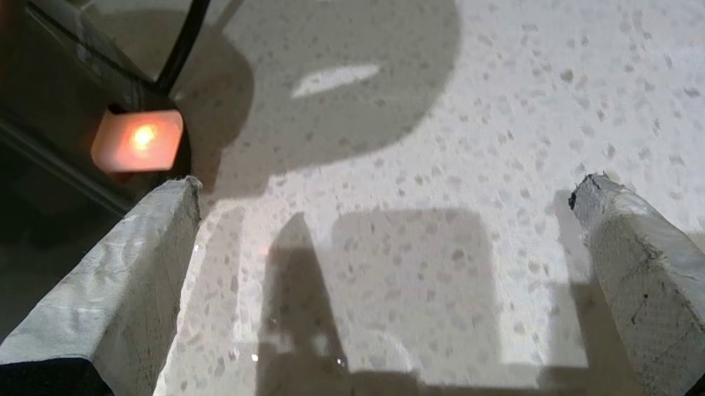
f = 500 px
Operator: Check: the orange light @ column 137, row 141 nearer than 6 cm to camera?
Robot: Nope.
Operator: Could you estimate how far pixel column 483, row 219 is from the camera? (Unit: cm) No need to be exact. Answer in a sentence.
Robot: Pixel column 483, row 219 appears at a camera distance of 16 cm.
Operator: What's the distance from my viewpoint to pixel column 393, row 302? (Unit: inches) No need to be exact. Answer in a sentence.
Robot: The estimated depth of pixel column 393, row 302 from the camera is 6 in.
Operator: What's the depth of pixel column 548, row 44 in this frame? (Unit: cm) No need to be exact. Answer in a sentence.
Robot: Looking through the camera, pixel column 548, row 44 is about 18 cm away.
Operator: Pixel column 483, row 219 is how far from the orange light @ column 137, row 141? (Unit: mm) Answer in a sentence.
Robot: In the real scene, the orange light @ column 137, row 141 and pixel column 483, row 219 are separated by 106 mm, point to point.
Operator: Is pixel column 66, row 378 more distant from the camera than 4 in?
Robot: Nope.
